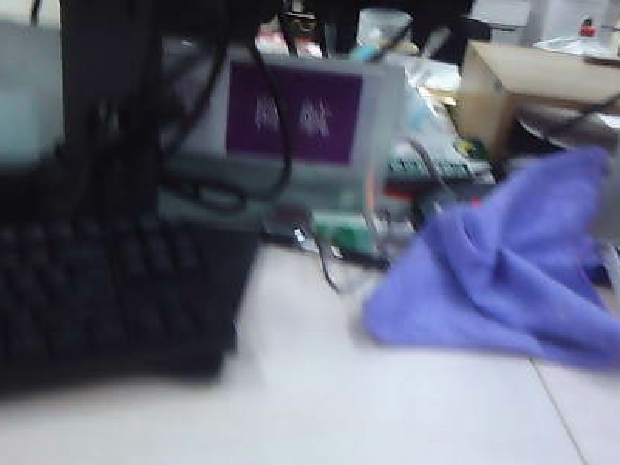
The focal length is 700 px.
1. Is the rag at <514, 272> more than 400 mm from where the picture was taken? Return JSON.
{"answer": true}
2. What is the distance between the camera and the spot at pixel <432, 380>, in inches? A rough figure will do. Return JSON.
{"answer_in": 19}
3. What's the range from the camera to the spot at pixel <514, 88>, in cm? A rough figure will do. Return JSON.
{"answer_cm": 69}
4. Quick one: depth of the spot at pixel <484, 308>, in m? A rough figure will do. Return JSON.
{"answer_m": 0.56}
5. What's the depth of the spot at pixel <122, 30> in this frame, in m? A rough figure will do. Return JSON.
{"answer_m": 0.47}
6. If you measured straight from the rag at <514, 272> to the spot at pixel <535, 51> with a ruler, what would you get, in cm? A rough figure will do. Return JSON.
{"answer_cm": 37}
